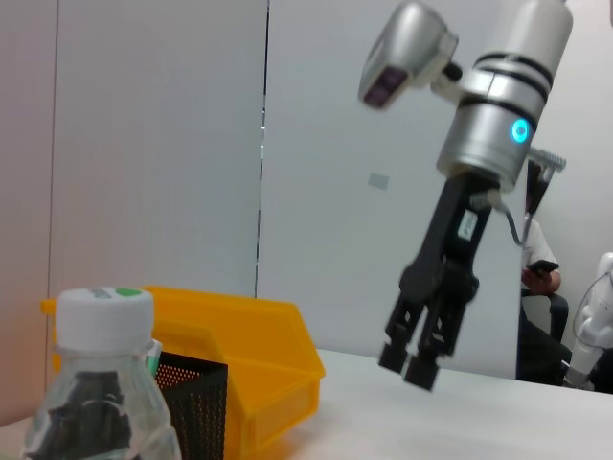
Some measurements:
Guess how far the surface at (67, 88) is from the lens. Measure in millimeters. 609 millimeters
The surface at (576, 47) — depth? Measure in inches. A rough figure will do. 95 inches
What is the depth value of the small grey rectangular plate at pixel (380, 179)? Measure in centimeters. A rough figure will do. 88 centimeters
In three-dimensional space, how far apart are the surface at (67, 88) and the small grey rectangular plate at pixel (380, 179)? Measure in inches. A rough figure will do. 18 inches
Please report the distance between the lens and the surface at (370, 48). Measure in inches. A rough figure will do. 35 inches
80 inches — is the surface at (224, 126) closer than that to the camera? yes
